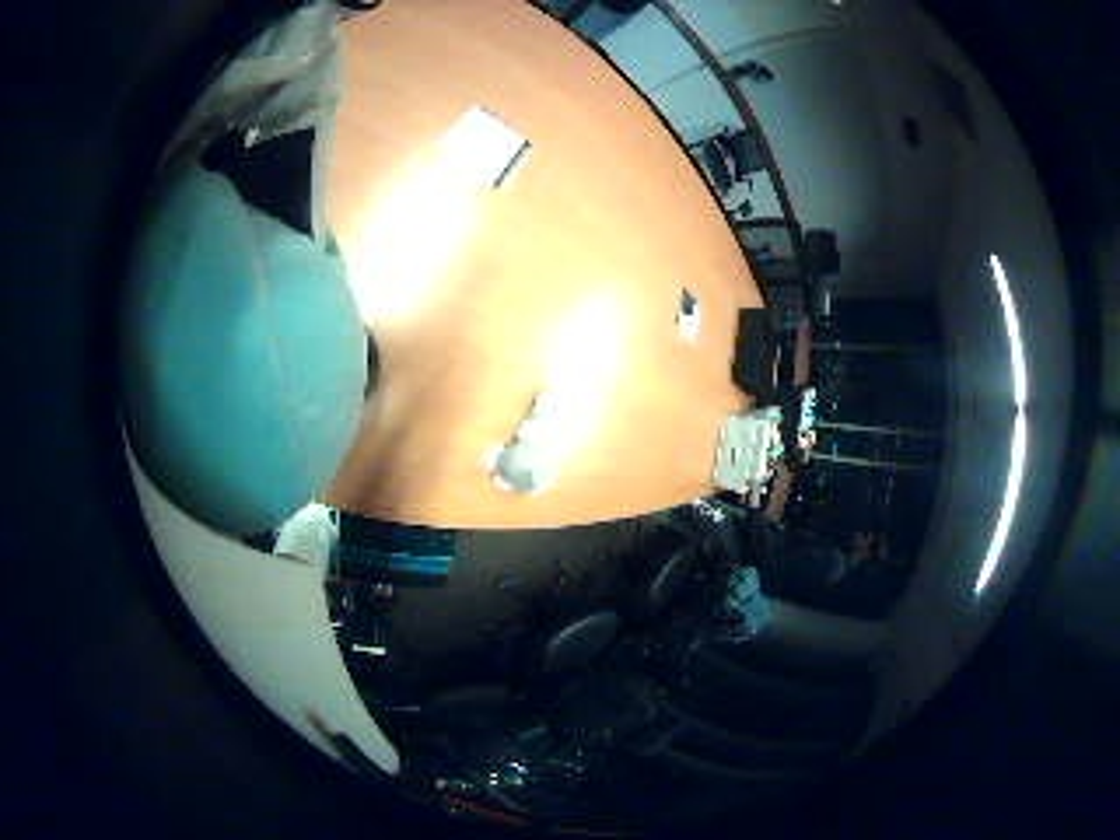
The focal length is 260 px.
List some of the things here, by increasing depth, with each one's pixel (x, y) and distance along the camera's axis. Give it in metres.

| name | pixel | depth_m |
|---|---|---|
| small white card | [481, 148] | 0.399 |
| black office chair | [754, 369] | 1.116 |
| black office chair | [747, 148] | 1.789 |

